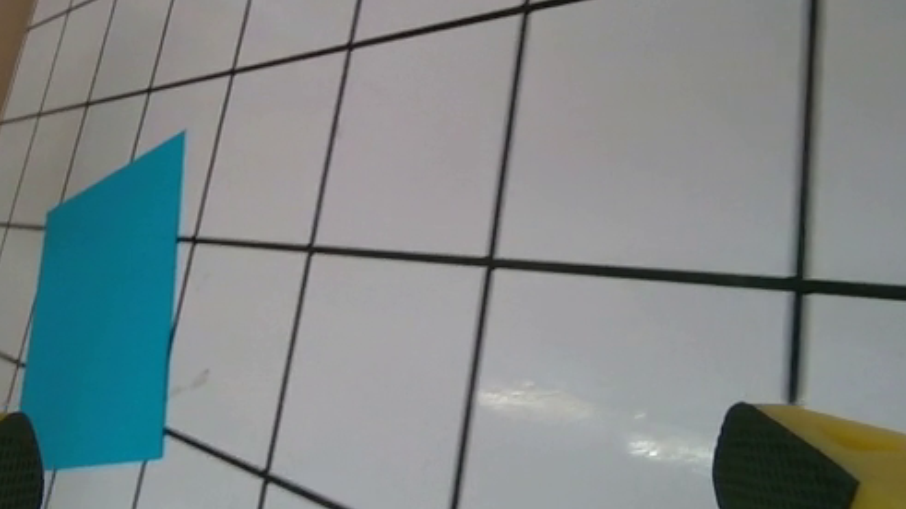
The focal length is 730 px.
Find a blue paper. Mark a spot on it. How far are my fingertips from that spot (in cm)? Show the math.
Where the fingertips would meet: pixel (377, 446), depth ≈ 9.3 cm
Blue paper: pixel (96, 371), depth ≈ 44.3 cm
Ahead = object depth - fingertip depth = 44.3 - 9.3 = 35.0 cm
Right of the fingertips ≈ -16.3 cm
Down from the fingertips ≈ 8.4 cm
Distance = √(ahead² + right² + down²) = √(35.0² + (-16.3)² + 8.4²) = 39.5 cm
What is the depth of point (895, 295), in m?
0.176
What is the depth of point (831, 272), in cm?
18.8
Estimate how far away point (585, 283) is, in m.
0.235
